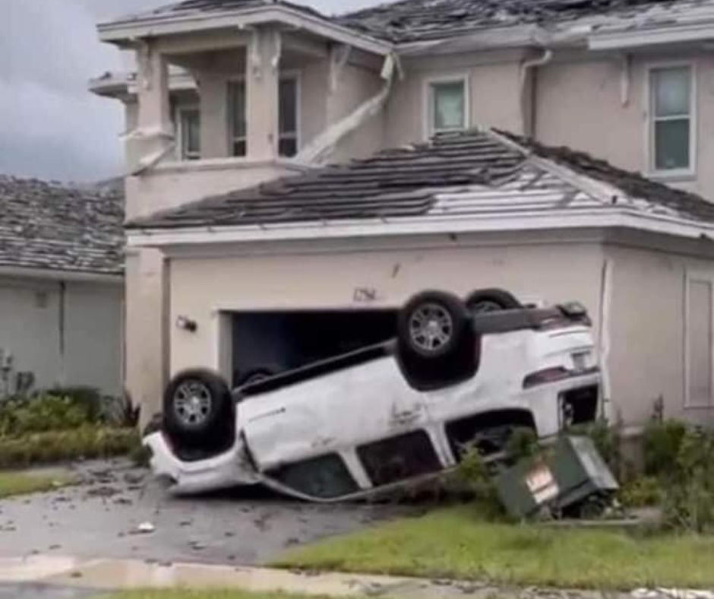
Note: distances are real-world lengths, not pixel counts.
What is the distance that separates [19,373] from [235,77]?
7612 millimetres

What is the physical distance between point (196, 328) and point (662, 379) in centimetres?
621

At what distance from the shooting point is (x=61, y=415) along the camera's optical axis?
26609 mm

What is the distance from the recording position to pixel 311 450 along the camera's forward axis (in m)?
18.1

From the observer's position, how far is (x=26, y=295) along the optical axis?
30.2m

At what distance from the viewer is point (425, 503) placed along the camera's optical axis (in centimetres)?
1773

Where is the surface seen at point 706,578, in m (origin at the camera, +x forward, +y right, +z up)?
(12.45, 2.68, -2.14)

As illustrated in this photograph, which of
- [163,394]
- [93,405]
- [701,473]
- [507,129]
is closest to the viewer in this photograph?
[701,473]

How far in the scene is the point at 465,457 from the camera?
1708 centimetres

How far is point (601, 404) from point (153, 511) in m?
5.23

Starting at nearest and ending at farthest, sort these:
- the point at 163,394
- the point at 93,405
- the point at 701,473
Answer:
the point at 701,473, the point at 163,394, the point at 93,405

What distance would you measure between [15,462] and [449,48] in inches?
356

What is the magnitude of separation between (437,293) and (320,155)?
7.77 m

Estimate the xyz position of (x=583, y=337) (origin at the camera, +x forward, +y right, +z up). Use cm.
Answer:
(1797, 251, -42)

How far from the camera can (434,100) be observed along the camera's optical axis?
84.5ft

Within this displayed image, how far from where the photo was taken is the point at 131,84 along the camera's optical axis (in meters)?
28.4

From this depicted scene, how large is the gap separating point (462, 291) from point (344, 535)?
490cm

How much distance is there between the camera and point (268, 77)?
2405 cm

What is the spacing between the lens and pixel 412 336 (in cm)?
1741

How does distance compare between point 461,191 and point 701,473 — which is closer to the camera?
point 701,473

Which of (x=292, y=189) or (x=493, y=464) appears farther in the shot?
(x=292, y=189)

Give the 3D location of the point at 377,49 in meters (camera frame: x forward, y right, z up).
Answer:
(25.44, 0.33, 3.91)
